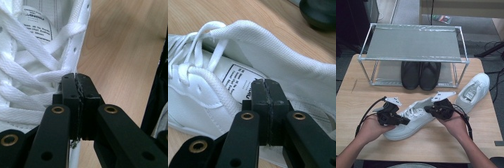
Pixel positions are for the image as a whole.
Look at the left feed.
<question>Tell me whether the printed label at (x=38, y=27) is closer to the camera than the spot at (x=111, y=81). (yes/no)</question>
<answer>yes</answer>
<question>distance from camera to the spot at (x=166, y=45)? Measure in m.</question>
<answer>It's roughly 0.34 meters from the lens.</answer>
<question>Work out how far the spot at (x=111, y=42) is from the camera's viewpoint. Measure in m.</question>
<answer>Its depth is about 0.26 meters.</answer>
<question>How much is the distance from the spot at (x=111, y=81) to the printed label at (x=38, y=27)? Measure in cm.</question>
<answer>approx 14 centimeters</answer>
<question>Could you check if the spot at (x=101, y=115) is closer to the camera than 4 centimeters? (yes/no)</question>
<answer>no</answer>
